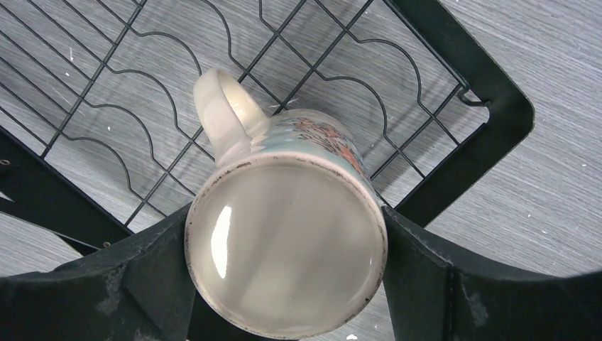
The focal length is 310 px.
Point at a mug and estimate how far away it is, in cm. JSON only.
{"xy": [285, 238], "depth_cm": 10.5}
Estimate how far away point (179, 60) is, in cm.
23.4
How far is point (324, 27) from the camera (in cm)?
22.2
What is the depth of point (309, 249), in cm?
10.6
